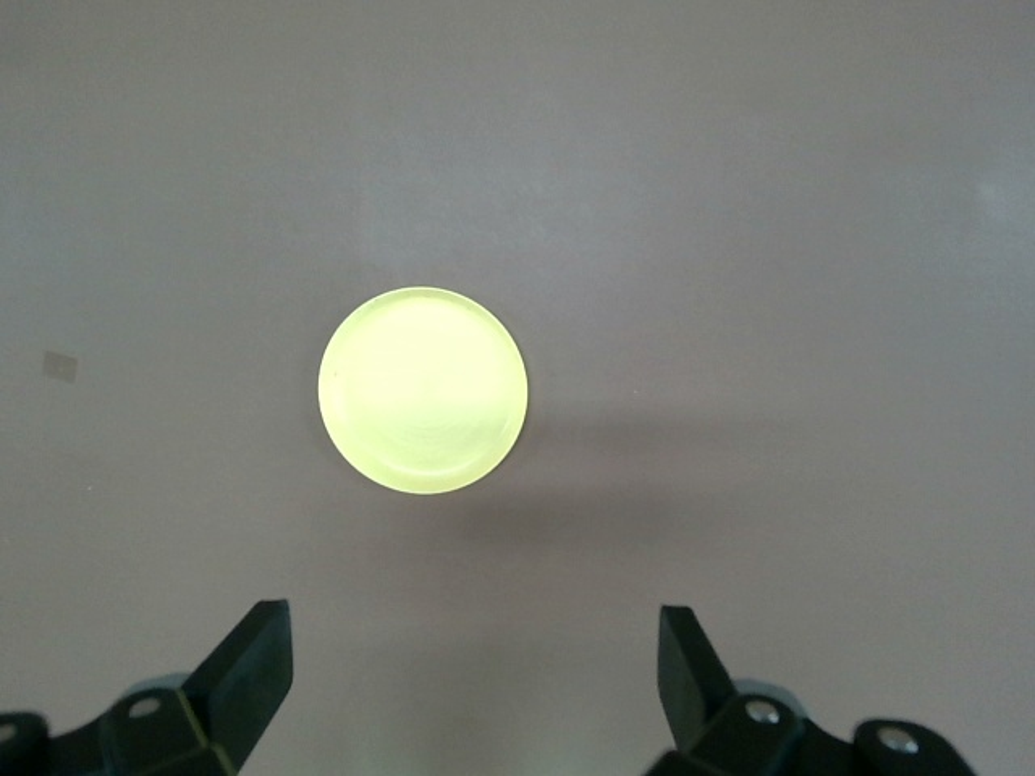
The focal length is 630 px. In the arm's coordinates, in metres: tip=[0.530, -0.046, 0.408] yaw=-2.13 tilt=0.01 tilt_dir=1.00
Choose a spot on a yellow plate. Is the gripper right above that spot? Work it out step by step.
Yellow plate: pixel (424, 390)
Where the gripper would land: (510, 404)
Error right in the picture ≈ -0.077 m
Error up in the picture ≈ 0.014 m
Picture right, in the arm's axes = (cos(yaw), sin(yaw)) = (cos(-2.13), sin(-2.13)) = (-0.531, -0.848)
Picture up, in the arm's axes = (-sin(yaw), cos(yaw)) = (0.848, -0.531)
Move = error right × picture right + error up × picture up = -0.077 × (-0.531, -0.848) + 0.014 × (0.848, -0.531) = (0.053, 0.058) m
New position = tip + move = (0.530, -0.046) + (0.053, 0.058) = (0.583, 0.012) m
Length of the move = √(0.053² + 0.058²) = 0.079 m
Lined up (within 0.02 m)? 0.079 ≥ 0.02, so no
